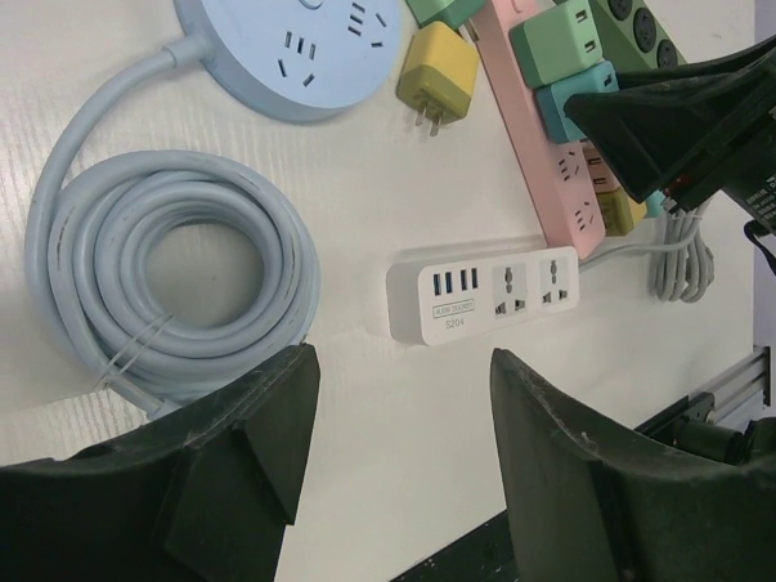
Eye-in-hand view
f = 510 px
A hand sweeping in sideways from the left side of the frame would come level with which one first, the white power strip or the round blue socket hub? The round blue socket hub.
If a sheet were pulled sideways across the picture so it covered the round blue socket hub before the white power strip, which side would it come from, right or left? Left.
